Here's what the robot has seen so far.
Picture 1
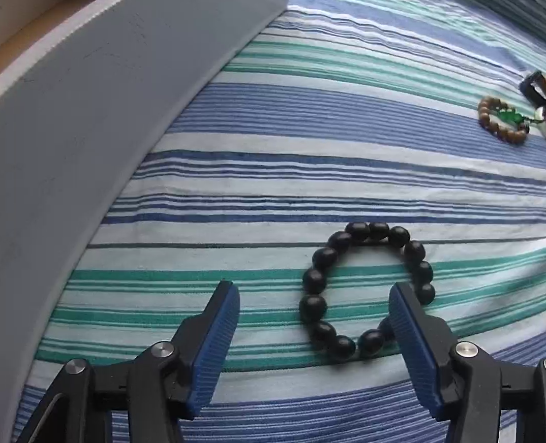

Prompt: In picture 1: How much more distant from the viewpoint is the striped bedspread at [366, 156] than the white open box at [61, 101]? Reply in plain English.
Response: Compared with the white open box at [61, 101], the striped bedspread at [366, 156] is farther from the lens by 10 cm.

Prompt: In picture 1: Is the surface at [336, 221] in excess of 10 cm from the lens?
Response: yep

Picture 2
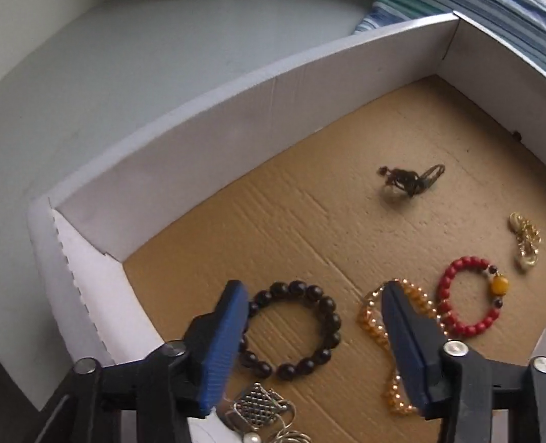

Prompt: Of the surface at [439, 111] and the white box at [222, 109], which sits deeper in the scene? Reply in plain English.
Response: Between the surface at [439, 111] and the white box at [222, 109], the one lying at greater depth is the surface at [439, 111].

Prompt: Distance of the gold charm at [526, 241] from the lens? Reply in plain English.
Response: Seen from the camera, the gold charm at [526, 241] lies at a depth of 23 cm.

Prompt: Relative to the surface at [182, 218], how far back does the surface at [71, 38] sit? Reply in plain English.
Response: The depth of the surface at [71, 38] exceeds that of the surface at [182, 218] by 20 cm.

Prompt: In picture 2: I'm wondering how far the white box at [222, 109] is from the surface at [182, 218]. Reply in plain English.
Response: The distance of the surface at [182, 218] from the white box at [222, 109] is about 10 cm.

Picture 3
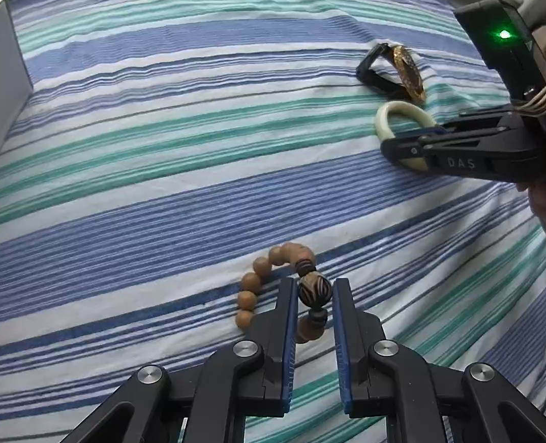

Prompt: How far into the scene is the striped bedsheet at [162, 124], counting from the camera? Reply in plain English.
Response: The striped bedsheet at [162, 124] lies at roughly 22 cm from the camera.

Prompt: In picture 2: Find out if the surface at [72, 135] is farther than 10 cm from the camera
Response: yep

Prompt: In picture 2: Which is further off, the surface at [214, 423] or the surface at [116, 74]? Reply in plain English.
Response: Between the surface at [116, 74] and the surface at [214, 423], the one that lies farther from the camera is the surface at [116, 74].

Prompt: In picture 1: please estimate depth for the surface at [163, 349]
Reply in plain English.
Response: Along the camera's viewing axis, the surface at [163, 349] is 8 cm out.

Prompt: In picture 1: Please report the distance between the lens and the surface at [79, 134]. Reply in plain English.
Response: Relative to the camera, the surface at [79, 134] sits at a depth of 11 cm.

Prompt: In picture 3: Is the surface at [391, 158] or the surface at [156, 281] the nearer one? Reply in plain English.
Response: Comparing the surface at [391, 158] and the surface at [156, 281], the smaller distance from the camera belongs to the surface at [156, 281].

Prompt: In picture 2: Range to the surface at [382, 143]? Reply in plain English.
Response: Measured from the camera, the surface at [382, 143] is 29 cm away.

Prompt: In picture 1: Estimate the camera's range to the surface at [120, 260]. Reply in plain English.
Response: As far as I can tell, the surface at [120, 260] is 15 cm from the camera.

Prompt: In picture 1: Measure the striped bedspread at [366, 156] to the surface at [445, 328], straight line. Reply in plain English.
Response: Measured in 3D, the distance from the striped bedspread at [366, 156] to the surface at [445, 328] is 14 cm.

